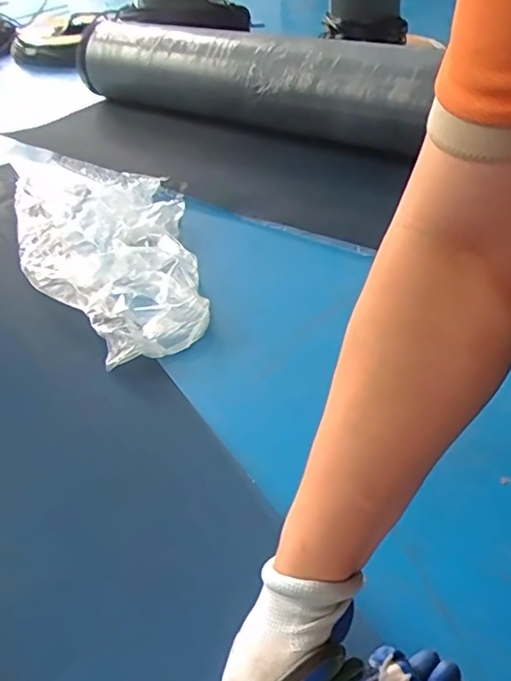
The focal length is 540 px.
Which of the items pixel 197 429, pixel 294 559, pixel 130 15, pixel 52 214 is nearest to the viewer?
pixel 294 559

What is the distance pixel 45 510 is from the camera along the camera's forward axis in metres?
0.65

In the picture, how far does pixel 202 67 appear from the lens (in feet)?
4.11

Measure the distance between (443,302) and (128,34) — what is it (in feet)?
4.39

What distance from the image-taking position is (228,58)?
1.20 metres

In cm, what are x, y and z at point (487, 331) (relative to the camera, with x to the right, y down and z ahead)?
(12.5, -0.5, 29.5)

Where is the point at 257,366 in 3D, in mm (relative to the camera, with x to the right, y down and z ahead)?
(3, 34, 707)

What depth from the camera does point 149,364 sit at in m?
0.70

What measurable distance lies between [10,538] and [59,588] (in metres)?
0.09

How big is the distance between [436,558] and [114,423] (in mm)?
407

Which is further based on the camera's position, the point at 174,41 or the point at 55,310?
the point at 174,41

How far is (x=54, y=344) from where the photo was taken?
30.48 inches

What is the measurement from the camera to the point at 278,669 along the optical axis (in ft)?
0.99

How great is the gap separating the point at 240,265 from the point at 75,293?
255 mm

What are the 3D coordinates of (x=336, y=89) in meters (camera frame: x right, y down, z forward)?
(0.161, -0.498, 1.087)

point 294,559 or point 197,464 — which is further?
point 197,464

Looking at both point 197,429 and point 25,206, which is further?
point 25,206

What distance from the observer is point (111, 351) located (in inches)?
28.33

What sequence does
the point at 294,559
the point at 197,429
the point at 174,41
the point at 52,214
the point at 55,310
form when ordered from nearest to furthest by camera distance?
1. the point at 294,559
2. the point at 197,429
3. the point at 55,310
4. the point at 52,214
5. the point at 174,41

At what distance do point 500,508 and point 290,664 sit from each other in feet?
1.03

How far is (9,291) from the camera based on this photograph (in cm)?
87.3

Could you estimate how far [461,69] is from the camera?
0.760 ft

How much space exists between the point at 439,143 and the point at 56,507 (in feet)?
1.92
